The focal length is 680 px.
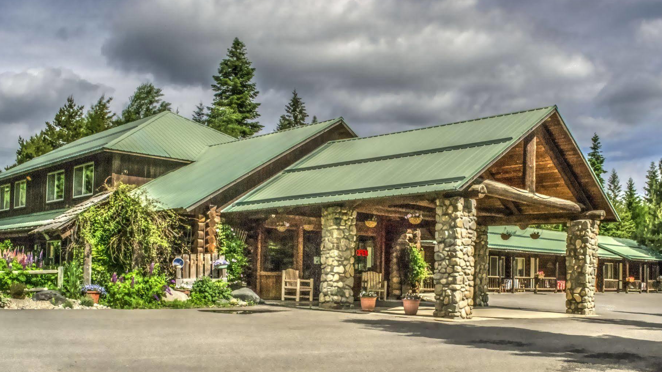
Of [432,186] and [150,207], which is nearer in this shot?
[432,186]

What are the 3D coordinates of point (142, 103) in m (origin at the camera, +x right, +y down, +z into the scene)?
(-17.10, -7.44, 61.00)

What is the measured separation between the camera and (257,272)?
79.3 feet

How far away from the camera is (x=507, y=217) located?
2431 cm

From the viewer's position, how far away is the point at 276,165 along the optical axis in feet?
84.0

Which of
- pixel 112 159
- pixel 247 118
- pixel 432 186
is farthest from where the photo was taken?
pixel 247 118

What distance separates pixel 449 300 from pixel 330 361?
846 centimetres

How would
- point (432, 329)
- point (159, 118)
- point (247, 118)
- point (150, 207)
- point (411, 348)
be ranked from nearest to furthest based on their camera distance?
point (411, 348) → point (432, 329) → point (150, 207) → point (159, 118) → point (247, 118)

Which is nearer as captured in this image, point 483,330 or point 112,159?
point 483,330

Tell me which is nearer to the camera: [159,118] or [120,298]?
[120,298]

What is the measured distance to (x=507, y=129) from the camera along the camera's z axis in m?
19.7

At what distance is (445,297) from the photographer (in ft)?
57.1

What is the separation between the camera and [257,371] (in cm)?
845

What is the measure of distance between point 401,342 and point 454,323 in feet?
15.1

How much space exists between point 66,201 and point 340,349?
22.9 meters

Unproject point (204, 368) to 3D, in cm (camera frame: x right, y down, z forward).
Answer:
(-161, 232, 862)

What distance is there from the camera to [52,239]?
3029 cm

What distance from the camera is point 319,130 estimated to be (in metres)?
27.6

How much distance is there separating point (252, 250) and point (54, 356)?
15.2 meters

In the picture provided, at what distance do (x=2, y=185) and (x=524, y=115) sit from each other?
95.2 feet

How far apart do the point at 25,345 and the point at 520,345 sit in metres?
8.29

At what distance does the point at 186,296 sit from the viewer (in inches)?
802

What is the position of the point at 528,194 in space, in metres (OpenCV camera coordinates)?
(5.72, 0.25, 19.74)
